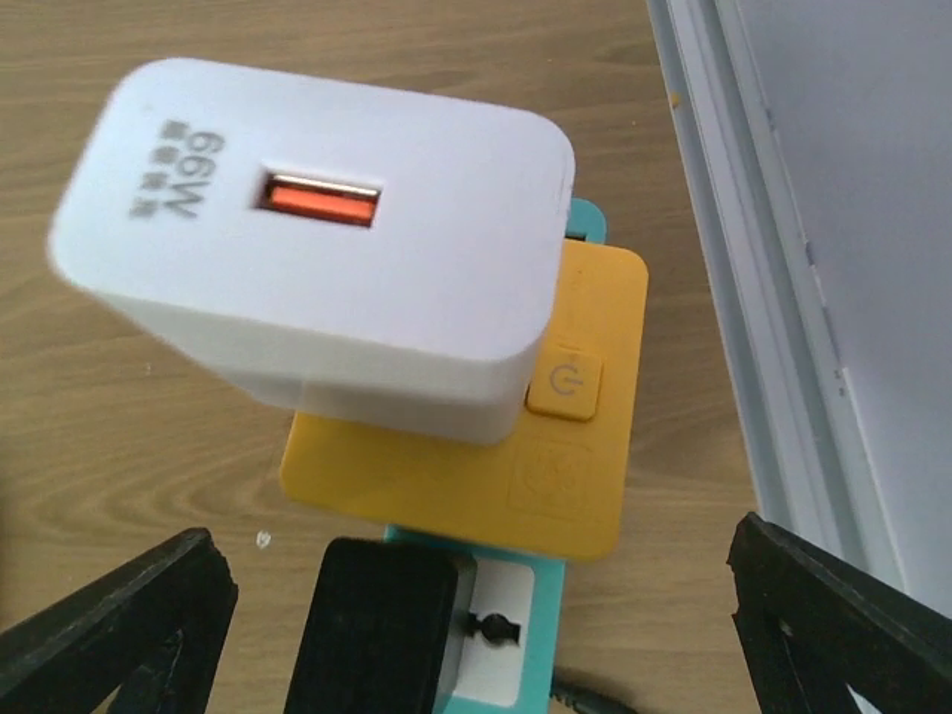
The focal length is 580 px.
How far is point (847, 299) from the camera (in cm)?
19.7
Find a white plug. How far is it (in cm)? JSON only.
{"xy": [320, 246], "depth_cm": 5.6}
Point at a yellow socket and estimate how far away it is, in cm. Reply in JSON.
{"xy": [476, 476], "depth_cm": 9.7}
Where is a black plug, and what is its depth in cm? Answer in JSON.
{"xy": [380, 632], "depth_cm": 10.4}
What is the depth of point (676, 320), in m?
0.20
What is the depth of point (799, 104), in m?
0.21
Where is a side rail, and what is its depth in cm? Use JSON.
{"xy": [714, 223], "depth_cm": 21.6}
